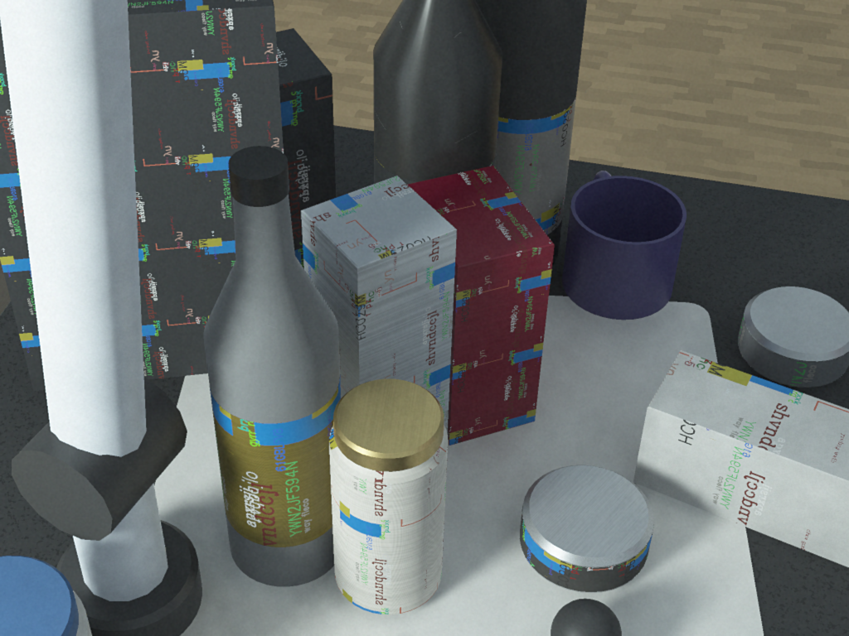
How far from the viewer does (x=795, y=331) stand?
3.172 feet

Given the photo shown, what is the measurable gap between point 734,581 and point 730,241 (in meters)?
0.36

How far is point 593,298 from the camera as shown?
1021 mm

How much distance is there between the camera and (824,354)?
95.0cm

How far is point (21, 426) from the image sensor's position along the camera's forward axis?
925 mm

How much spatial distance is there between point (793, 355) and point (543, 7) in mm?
313

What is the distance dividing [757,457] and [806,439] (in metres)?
0.03

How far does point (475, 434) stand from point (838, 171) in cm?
209.6

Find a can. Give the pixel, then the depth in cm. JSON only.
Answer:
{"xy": [586, 528], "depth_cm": 82.0}

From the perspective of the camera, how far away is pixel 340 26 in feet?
10.58

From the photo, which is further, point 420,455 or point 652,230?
point 652,230

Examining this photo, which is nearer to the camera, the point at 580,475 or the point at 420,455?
the point at 420,455

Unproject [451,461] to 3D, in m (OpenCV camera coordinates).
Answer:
(0.019, 0.101, 0.908)

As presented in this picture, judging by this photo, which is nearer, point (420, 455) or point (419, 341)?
point (420, 455)

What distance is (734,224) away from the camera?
1.12 metres

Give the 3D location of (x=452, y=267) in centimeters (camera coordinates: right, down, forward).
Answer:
(1.7, -3.0, 78.3)

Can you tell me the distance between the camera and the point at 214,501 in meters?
0.88

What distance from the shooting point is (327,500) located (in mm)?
790

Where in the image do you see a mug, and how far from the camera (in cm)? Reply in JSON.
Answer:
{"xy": [618, 265], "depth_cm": 99.0}
